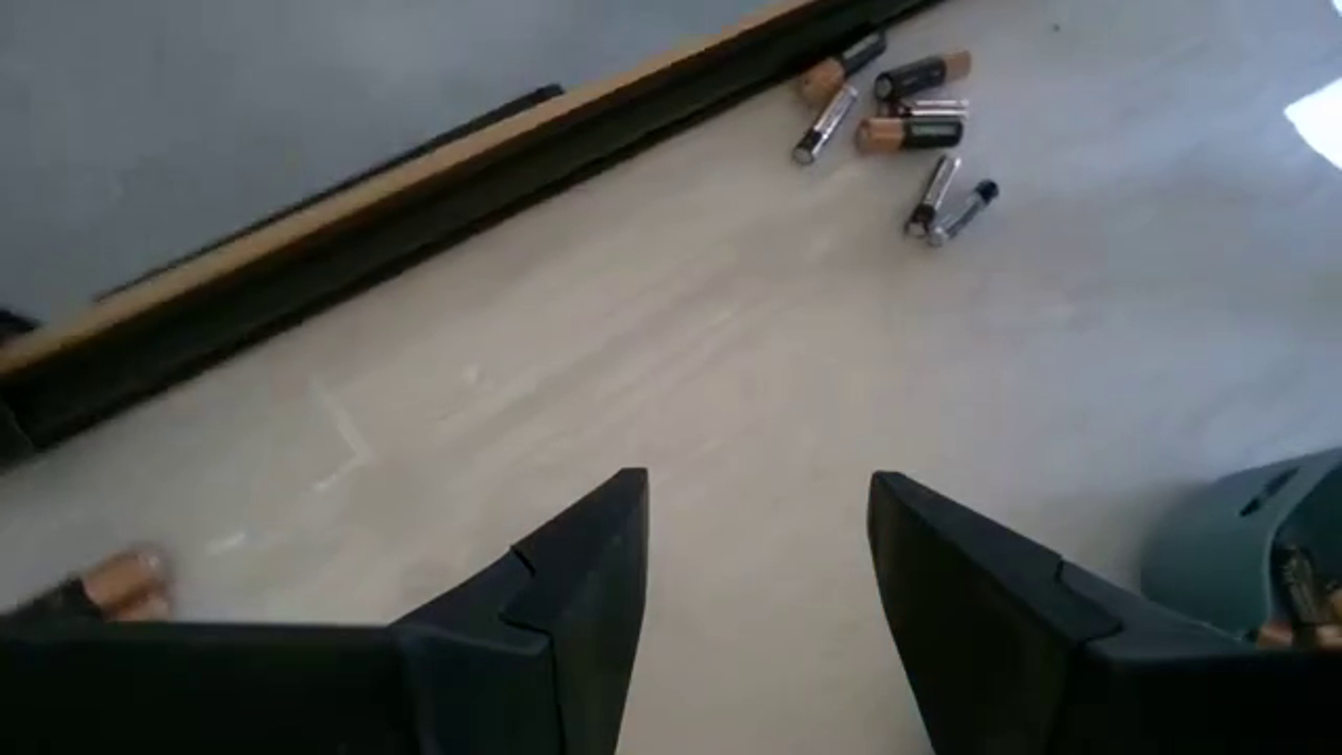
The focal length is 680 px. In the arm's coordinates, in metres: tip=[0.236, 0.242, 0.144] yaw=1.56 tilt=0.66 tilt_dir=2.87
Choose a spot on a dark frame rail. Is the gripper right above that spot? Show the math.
Dark frame rail: at (422, 200)
Spot straight below the gripper: (629, 548)
Error right in the image ≈ -0.081 m
Error up in the image ≈ 0.124 m
Image right, in the arm's axes = (cos(yaw), sin(yaw)) = (cos(1.56), sin(1.56)) = (0.011, 1.000)
Image up, in the arm's axes = (-sin(yaw), cos(yaw)) = (-1.000, 0.011)
Move = error right · image right + error up · image up = -0.081 · (0.011, 1.000) + 0.124 · (-1.000, 0.011) = (-0.125, -0.080) m
Target = tip + move = (0.236, 0.242) + (-0.125, -0.080) = (0.111, 0.162) m
Distance to move = √((-0.125)² + (-0.080)²) = 0.148 m
Lined up (within 0.02 m)? 0.148 ≥ 0.02, so no
